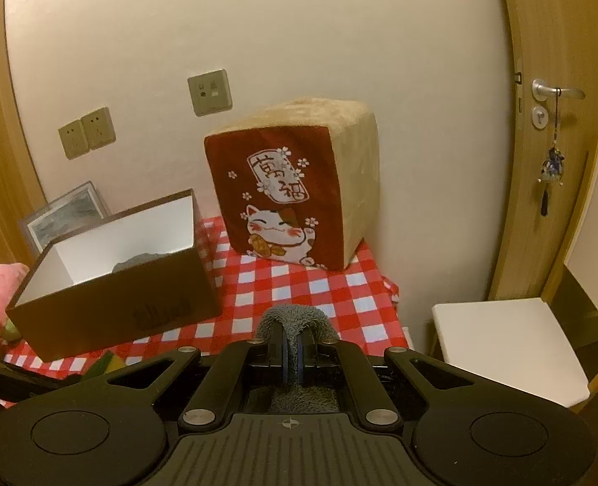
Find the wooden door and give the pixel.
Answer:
(558,139)

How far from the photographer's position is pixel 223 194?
0.51 metres

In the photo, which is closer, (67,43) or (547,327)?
(67,43)

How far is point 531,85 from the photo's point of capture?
0.47 m

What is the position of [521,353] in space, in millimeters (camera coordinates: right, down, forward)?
(556, 268, 596)

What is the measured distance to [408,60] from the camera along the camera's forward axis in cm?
57.0

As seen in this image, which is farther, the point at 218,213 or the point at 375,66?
the point at 218,213

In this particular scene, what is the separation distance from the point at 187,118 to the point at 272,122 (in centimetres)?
32.2

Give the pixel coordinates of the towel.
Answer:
(293, 318)

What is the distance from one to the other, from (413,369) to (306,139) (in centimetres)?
34.7

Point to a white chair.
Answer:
(512, 352)

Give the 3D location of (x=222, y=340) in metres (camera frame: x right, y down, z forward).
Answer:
(-0.102, 0.129, 0.391)

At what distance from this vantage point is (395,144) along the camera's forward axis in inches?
26.35

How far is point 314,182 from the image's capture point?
408 mm

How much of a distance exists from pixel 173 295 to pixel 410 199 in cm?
59.4

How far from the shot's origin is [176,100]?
598 millimetres

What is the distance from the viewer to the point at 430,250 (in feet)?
2.69

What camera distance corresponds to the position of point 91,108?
22.82 inches

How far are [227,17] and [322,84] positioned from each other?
9.98 inches

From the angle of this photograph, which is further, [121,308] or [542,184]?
[542,184]
